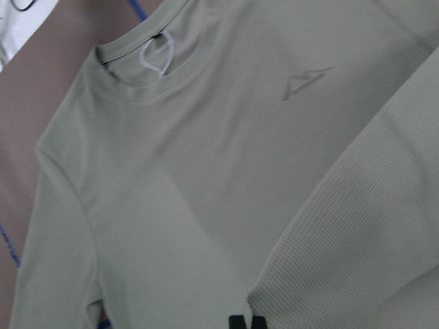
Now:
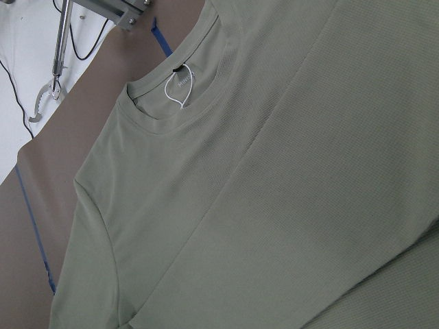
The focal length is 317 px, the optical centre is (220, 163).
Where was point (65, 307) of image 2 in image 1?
[34, 276]
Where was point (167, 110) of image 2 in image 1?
[144, 78]
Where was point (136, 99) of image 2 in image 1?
[106, 63]
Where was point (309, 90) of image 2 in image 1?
[292, 67]
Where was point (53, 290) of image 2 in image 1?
[17, 262]
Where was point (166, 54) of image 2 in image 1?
[140, 18]
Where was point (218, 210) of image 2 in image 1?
[202, 176]
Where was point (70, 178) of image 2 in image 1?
[28, 146]
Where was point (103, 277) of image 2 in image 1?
[78, 244]
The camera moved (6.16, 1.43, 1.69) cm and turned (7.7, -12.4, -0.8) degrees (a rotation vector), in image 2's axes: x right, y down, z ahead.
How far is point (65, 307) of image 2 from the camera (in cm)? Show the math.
Same point in image 1: (34, 276)
Lens distortion: small
With the camera's turn undone = (34, 276) rotated by (-7.7, 12.4, 0.8) degrees = (108, 311)
Disparity in x = 108 - 65 = 43 px
Pixels from centre = 108 - 220 = -112 px
Depth = (focal length * move right - pixels from centre * move ahead) / disparity = (317 * 6.16 - (-112) * 1.69) / 43 = (1952.72 - (-189.28)) / 43 = 2142 / 43 = 49.8 cm
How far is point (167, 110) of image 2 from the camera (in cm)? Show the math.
Same point in image 1: (144, 78)
Lens distortion: small
With the camera's turn undone = (144, 78) rotated by (-7.7, 12.4, 0.8) degrees = (216, 124)
Disparity in x = 216 - 167 = 49 px
Pixels from centre = 216 - 220 = -4 px
Depth = (focal length * move right - pixels from centre * move ahead) / disparity = (317 * 6.16 - (-4) * 1.69) / 49 = (1952.72 - (-6.76)) / 49 = 1959.48 / 49 = 40.0 cm
